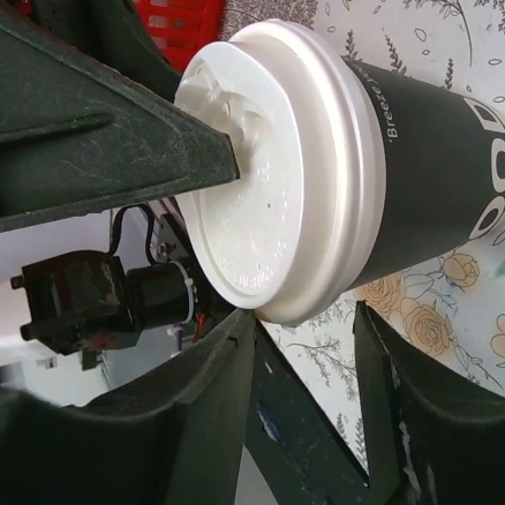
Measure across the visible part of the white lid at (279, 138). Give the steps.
Physical size: about 8.4 cm
Opposite edges: (278, 21), (282, 323)
Size in the image = sqrt((282 - 278)^2 + (323 - 21)^2) = 302 px
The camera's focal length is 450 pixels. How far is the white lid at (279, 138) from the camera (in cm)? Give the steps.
Distance = focal length * physical size / size in the image = 450 * 8.4 / 302 = 12.5 cm
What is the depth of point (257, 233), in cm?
12.9
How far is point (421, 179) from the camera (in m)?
0.133
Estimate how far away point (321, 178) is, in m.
0.107
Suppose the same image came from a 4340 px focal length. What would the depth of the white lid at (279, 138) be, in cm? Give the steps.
Distance = focal length * physical size / size in the image = 4340 * 8.4 / 302 = 120.7 cm
